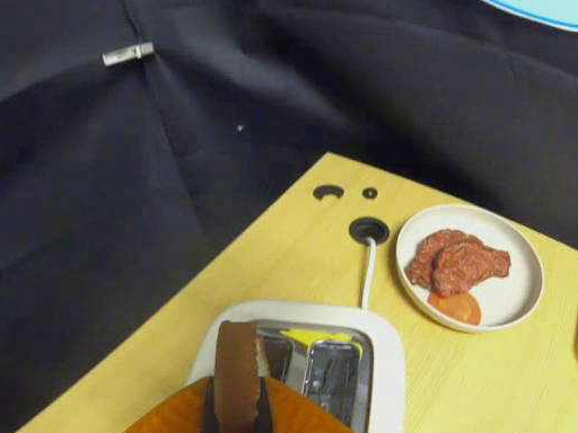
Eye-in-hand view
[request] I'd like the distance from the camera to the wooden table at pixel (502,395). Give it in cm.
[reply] The wooden table at pixel (502,395) sits about 29.5 centimetres away.
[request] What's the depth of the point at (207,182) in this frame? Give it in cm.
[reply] The camera is 80.1 centimetres from the point at (207,182).
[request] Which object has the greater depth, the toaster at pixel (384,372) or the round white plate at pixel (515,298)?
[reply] It would be the round white plate.
